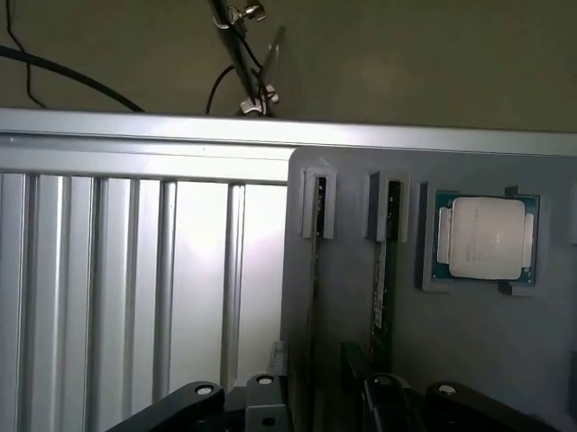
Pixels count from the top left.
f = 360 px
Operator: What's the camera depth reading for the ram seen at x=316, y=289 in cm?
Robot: 19.7
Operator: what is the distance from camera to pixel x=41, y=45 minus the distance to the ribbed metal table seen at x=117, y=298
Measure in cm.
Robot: 86.3
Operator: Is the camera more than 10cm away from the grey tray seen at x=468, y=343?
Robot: yes
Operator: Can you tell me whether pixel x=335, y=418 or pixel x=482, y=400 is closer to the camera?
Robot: pixel x=482, y=400
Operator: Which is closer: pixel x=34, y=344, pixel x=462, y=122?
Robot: pixel x=34, y=344
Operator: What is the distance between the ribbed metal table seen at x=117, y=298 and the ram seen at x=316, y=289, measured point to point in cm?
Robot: 11.6
